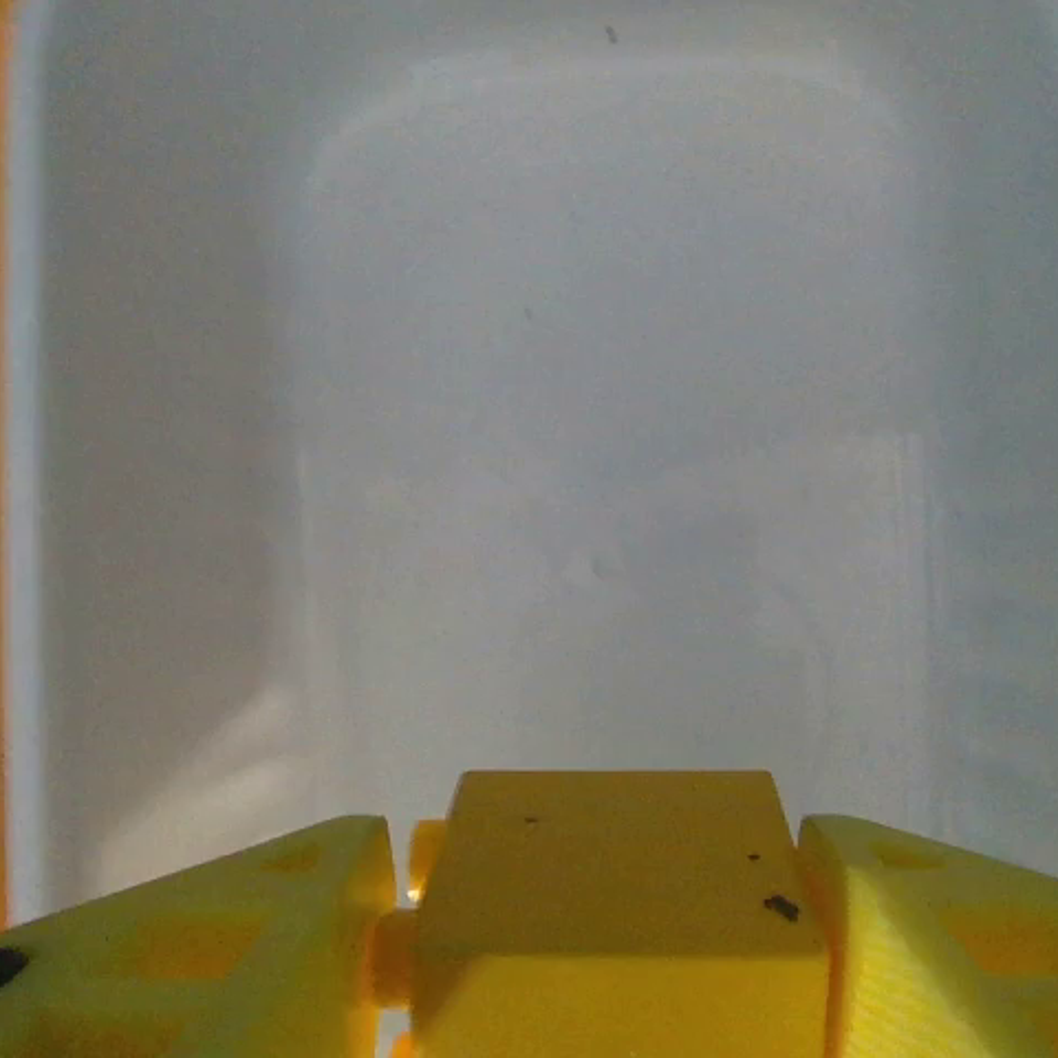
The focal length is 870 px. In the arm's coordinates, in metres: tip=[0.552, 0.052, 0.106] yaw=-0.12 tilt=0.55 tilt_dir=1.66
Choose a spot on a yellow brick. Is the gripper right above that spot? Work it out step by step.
Yellow brick: at (607, 893)
Spot straight below the gripper: (593, 858)
Offset right in the image ≈ 0.003 m
Offset up in the image ≈ 0.001 m
Image right, in the arm's axes = (cos(yaw), sin(yaw)) = (cos(-0.12), sin(-0.12)) = (0.993, -0.120)
Image up, in the arm's axes = (-sin(yaw), cos(yaw)) = (0.120, 0.993)
Move = offset right × image right + offset up × image up = 0.003 × (0.993, -0.120) + 0.001 × (0.120, 0.993) = (0.003, 0.001) m
Target = tip + move = (0.552, 0.052) + (0.003, 0.001) = (0.555, 0.053) m
Length of the move = √(0.003² + 0.001²) = 0.003 m
Lined up (within 0.02 m)? 0.003 < 0.02, so yes
